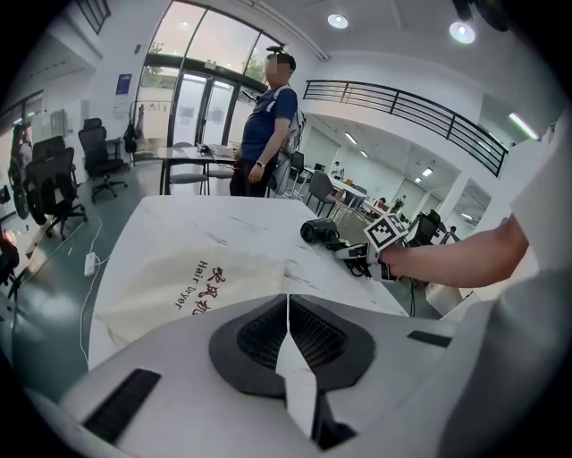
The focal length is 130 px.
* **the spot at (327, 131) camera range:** 190.5 inches
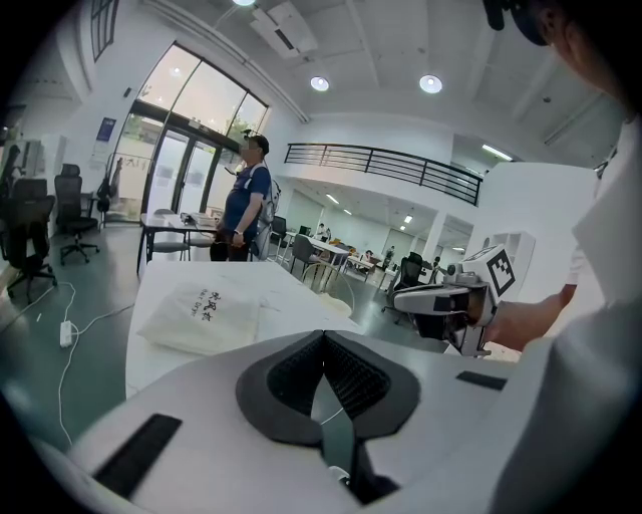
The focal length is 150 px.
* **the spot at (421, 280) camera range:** 106.3 inches
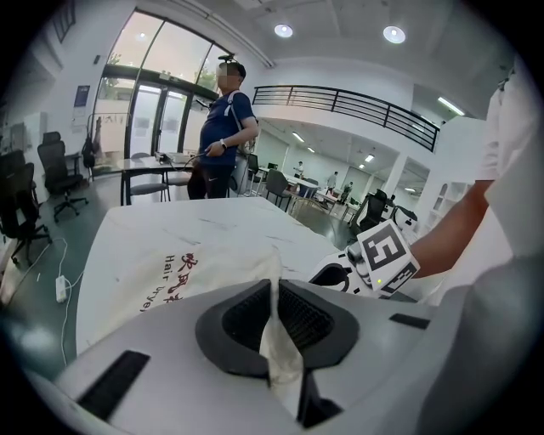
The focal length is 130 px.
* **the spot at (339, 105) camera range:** 112.8 inches
